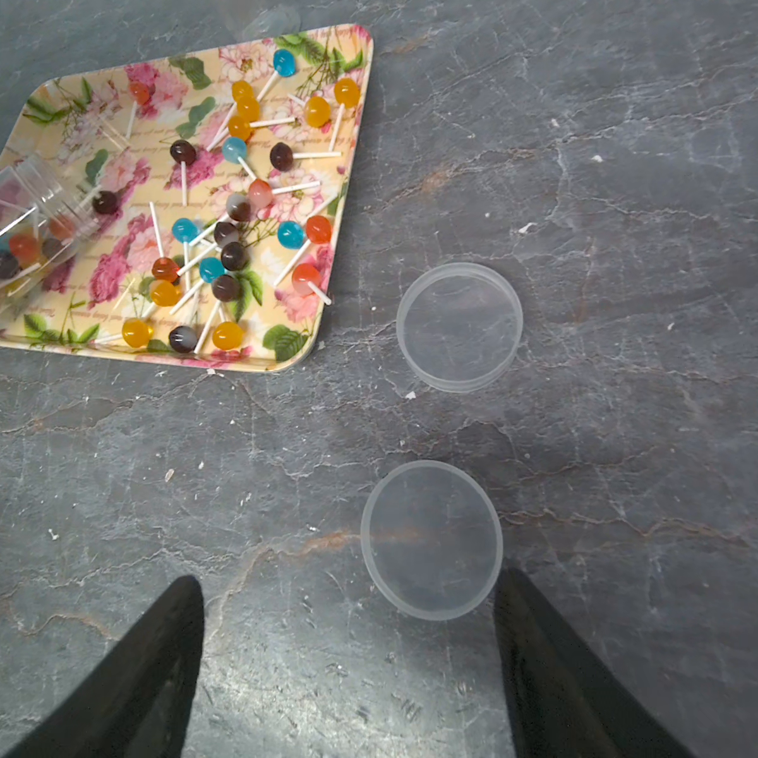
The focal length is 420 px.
Input: In the end effector frame, what up/down move lines me up with the jar at (x=9, y=237) (cm)? Reply in plain English.
Output: I'd say 3.6 cm up.
Input: State whether the tray at (x=55, y=97) appears left or right of the gripper. Reply in plain English.
Output: The answer is left.
Input: Does the end effector have to travel left to line up with the jar at (x=9, y=237)?
Output: Yes.
Input: Up or down from the gripper's aim in the wrist cam: how far to the tray at (x=55, y=97) (cm)? Reply in plain English.
Output: It's 11.8 cm up.
Input: How far ahead of the fingertips, along the approach axis, is the tray at (x=55, y=97) (cm)? Reply in plain English.
Output: The tray at (x=55, y=97) is 34.3 cm ahead.
Input: Would the gripper still be short of the jar at (x=9, y=237) after advancing 50 cm in the direction it points?
Output: No.
